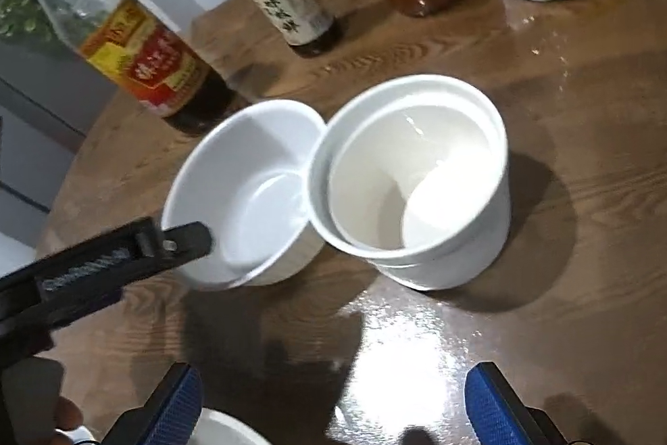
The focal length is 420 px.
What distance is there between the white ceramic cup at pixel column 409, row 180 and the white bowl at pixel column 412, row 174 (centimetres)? ~0.4cm
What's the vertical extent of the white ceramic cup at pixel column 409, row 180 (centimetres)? ~6.4cm
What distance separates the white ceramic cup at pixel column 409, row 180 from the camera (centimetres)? ~21.4cm
